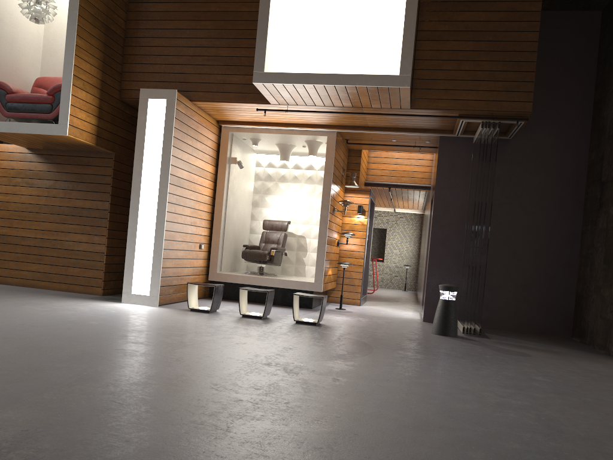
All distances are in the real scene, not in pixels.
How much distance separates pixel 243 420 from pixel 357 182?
804 centimetres

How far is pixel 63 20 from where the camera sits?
8.45m

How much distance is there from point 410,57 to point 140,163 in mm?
3968

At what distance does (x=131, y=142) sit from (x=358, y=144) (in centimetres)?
391

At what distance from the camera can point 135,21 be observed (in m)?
8.17

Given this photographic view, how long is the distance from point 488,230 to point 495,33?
2645mm

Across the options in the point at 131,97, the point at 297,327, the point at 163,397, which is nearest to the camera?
the point at 163,397

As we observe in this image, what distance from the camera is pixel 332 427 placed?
2920 mm

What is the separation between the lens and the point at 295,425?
290 centimetres

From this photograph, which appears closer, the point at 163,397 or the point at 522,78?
the point at 163,397

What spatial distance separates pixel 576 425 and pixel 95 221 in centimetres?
717

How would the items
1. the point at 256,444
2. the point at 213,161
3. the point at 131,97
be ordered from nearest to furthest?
the point at 256,444 → the point at 131,97 → the point at 213,161

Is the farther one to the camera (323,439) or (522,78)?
(522,78)

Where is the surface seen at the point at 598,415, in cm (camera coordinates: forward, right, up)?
(368, 203, -111)

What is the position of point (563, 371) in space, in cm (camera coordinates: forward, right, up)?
(531, 257, -115)

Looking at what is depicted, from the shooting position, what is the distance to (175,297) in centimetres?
805

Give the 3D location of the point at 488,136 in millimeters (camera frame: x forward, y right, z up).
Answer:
(7708, 2650, 1747)

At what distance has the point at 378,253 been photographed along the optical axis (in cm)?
1907

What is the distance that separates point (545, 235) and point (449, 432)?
6.18 meters

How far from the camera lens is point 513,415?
3505mm

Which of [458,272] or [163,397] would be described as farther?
[458,272]

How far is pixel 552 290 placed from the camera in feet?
27.2

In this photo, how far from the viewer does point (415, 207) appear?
49.7ft
